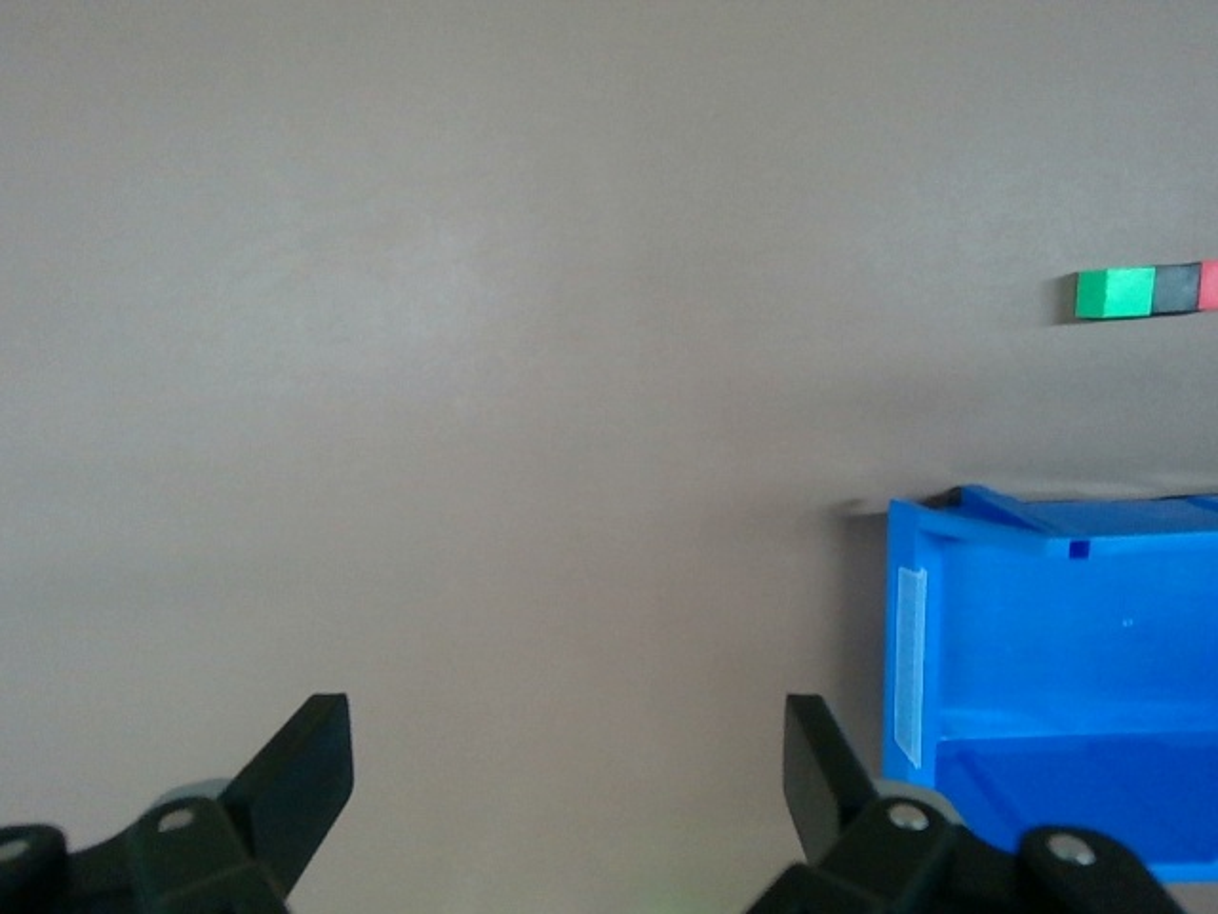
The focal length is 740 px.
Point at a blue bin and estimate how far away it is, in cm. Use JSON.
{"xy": [1051, 665], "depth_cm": 61.8}
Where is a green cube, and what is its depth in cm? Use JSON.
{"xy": [1123, 290], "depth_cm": 54.0}
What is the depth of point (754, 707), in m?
0.633
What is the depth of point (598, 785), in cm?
64.9
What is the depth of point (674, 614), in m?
0.621
